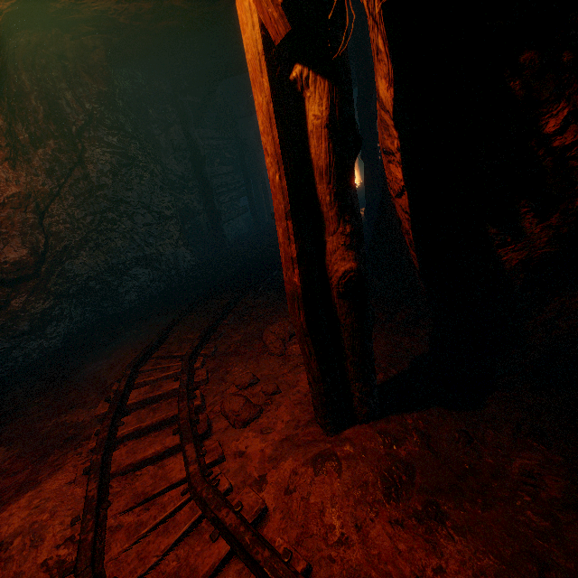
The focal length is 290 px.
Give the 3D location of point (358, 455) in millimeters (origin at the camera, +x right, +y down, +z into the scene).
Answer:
(510, 1214, 2105)

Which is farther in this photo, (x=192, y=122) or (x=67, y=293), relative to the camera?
(x=192, y=122)

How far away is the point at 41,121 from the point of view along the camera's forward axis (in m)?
4.46

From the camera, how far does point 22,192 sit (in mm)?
4094

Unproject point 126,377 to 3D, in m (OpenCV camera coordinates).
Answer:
(-1.90, 1.03, 3.39)

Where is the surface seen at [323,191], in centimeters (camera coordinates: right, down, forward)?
(19, -54, 162)

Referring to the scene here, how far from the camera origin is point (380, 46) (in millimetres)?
2027

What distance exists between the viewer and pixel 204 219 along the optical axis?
8016mm

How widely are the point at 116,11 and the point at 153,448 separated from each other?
583cm

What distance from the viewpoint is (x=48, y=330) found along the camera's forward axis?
15.3 ft

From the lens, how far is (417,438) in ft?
7.29

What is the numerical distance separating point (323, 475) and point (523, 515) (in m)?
1.19

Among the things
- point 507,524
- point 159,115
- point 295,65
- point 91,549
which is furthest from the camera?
point 159,115

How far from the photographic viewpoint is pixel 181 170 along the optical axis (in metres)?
7.38

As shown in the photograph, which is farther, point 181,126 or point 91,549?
point 181,126

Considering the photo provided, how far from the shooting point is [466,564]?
1540 millimetres

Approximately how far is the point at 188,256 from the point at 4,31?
168 inches

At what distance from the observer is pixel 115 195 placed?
564cm

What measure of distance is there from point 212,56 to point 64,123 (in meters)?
3.51

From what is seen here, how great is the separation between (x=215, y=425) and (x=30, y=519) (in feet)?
4.53

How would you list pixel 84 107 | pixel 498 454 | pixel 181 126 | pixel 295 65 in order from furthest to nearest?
1. pixel 181 126
2. pixel 84 107
3. pixel 498 454
4. pixel 295 65

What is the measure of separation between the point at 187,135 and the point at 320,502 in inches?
301

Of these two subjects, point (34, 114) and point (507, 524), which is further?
point (34, 114)
